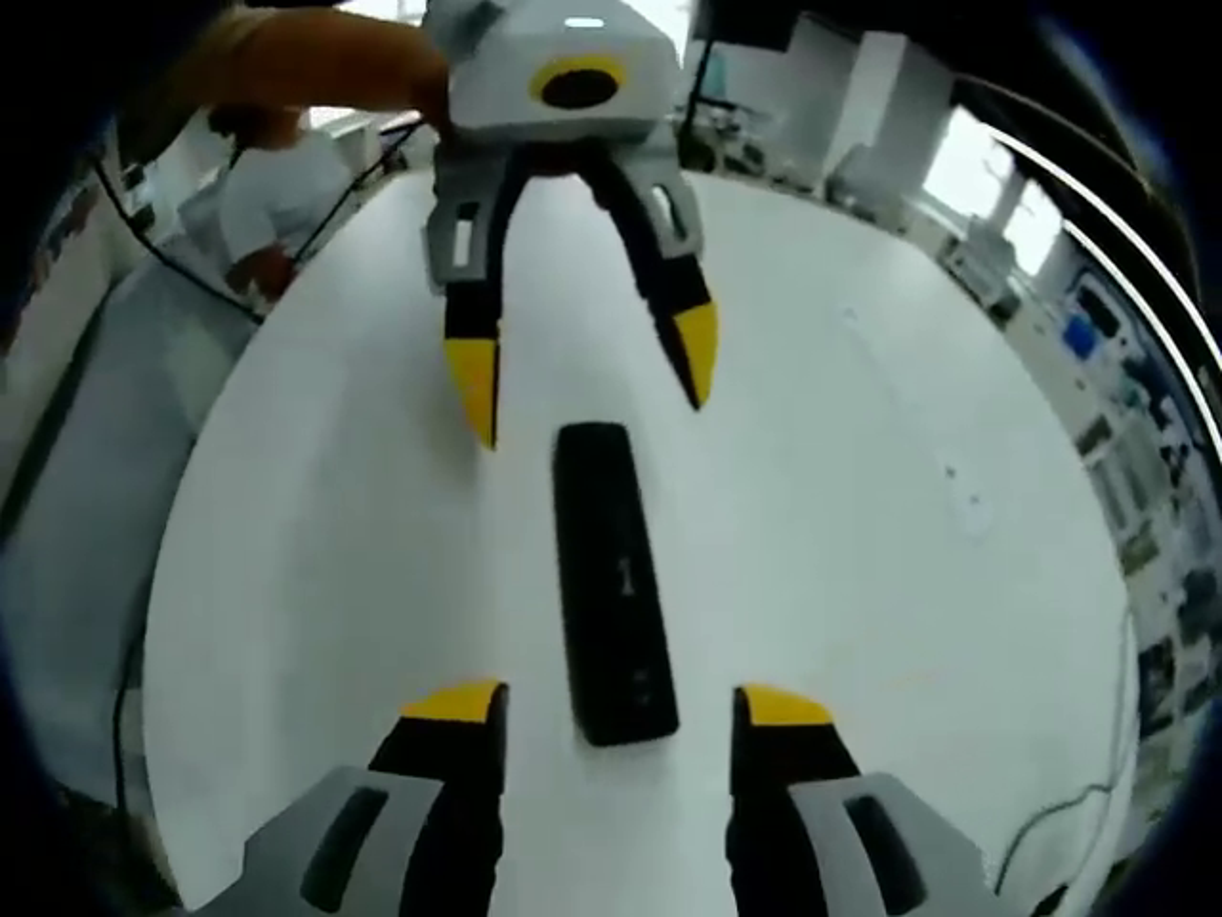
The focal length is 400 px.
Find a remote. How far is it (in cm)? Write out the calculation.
Location: (611, 577)
Endpoints: (561, 589), (655, 576)
Size in the image = sqrt((655 - 561)^2 + (589 - 576)^2) = 95 px
Real size ≈ 4.0 cm
Distance from the camera = focal length * real size / size in the image = 400 * 4.0 / 95 = 16.8 cm
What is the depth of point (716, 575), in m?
0.184
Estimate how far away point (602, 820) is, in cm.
12.2
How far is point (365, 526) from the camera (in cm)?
17.5
